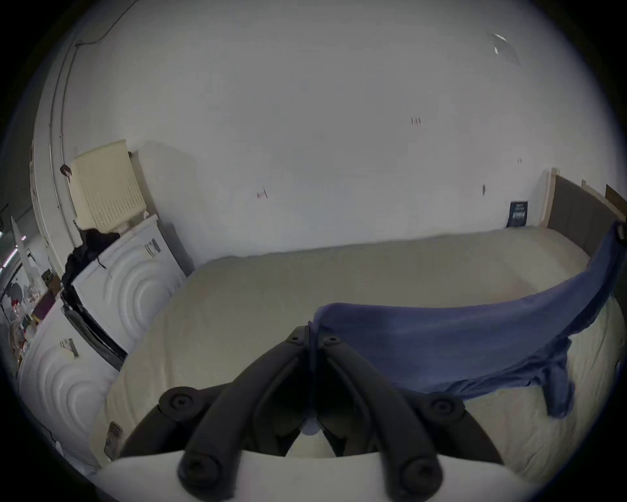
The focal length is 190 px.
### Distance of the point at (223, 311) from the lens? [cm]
53.8 centimeters

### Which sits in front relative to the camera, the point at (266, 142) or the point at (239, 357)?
the point at (239, 357)

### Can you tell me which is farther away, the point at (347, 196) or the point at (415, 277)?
the point at (347, 196)

